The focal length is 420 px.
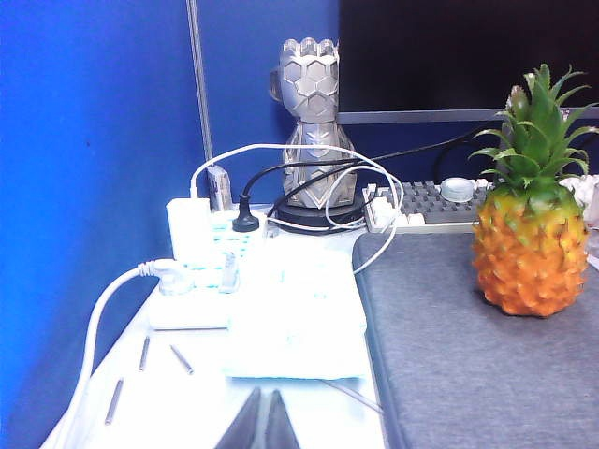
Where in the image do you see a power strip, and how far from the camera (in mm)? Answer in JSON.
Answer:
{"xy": [201, 270], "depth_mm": 469}

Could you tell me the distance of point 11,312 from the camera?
0.903ft

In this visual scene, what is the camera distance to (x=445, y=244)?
0.56 meters

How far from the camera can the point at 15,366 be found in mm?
278

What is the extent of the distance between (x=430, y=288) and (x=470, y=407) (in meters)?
0.17

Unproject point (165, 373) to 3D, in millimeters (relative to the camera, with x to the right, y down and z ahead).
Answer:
(-124, 129, 372)

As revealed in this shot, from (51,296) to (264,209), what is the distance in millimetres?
435

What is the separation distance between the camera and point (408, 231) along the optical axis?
0.60 m

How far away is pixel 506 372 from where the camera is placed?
0.33 metres

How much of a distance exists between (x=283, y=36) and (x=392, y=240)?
14.10 inches

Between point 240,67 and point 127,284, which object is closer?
point 127,284

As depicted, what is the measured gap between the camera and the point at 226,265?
1.476 ft

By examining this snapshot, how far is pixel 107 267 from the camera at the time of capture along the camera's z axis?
0.40 m

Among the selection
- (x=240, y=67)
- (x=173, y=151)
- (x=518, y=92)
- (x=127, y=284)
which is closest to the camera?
(x=518, y=92)

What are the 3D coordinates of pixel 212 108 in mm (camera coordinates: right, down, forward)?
(-154, -192, 695)

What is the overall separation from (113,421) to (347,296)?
213 mm

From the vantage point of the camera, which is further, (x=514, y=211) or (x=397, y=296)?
(x=397, y=296)

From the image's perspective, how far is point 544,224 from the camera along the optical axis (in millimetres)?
367
